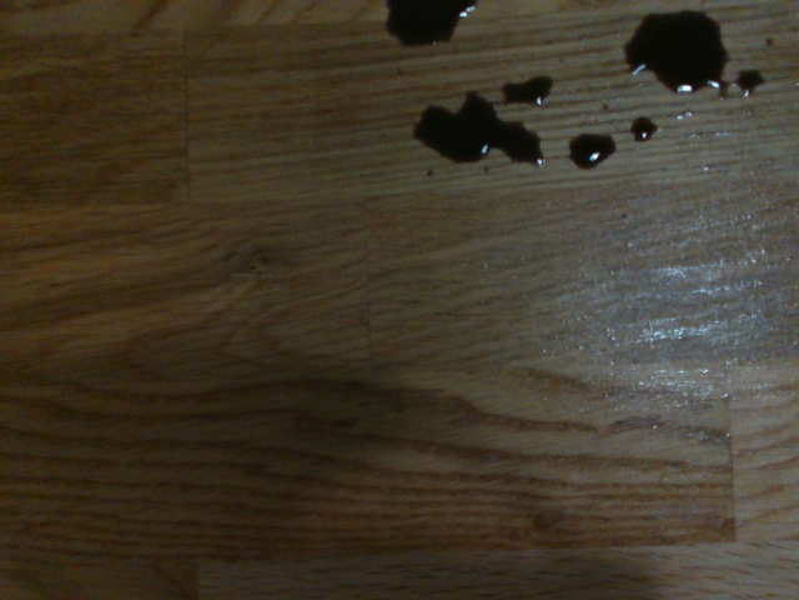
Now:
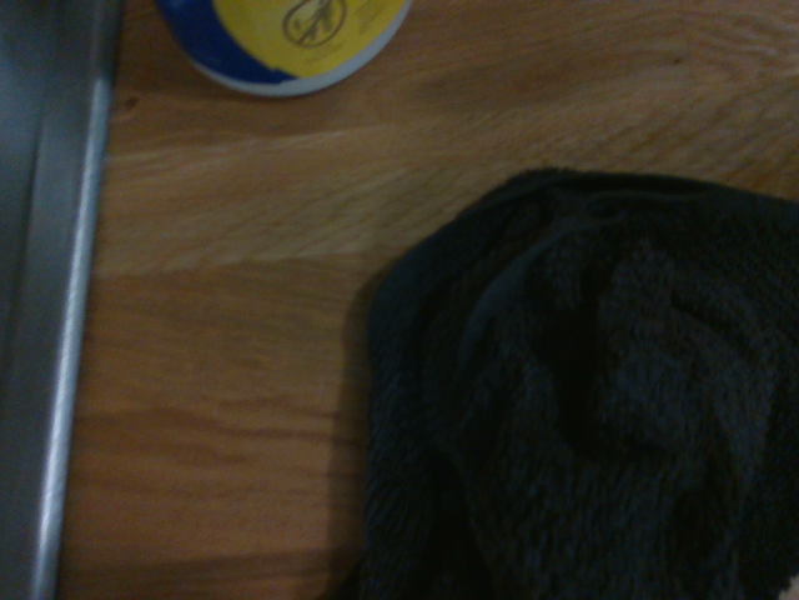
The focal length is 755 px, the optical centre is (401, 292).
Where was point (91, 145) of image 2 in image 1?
out of view
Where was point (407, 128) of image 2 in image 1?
out of view
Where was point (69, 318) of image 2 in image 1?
out of view
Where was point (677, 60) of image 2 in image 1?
out of view
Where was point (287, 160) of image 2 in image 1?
out of view
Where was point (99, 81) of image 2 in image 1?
out of view
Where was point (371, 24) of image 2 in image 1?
out of view
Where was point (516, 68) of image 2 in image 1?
out of view
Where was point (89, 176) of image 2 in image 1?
out of view
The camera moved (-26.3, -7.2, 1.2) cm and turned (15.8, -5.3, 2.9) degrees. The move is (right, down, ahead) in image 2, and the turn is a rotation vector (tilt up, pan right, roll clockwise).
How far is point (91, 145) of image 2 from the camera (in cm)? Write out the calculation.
Match in image 1: out of view, so can't triangulate
Depth ≈ 28.1 cm
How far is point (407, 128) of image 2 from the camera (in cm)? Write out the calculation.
Match in image 1: out of view, so can't triangulate
Depth ≈ 27.8 cm
